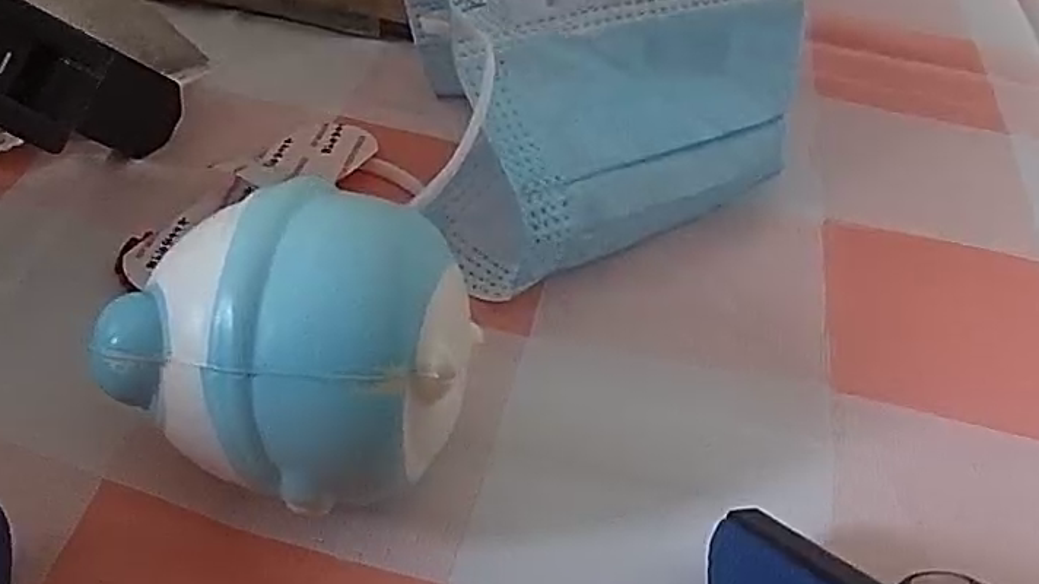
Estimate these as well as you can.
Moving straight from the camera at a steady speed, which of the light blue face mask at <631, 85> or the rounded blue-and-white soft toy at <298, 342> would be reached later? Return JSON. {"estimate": "the light blue face mask"}
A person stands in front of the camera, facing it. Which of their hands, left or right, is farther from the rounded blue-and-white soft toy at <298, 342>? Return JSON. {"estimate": "left"}
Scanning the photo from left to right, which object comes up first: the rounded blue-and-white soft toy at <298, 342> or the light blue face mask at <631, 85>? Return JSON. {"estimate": "the rounded blue-and-white soft toy"}
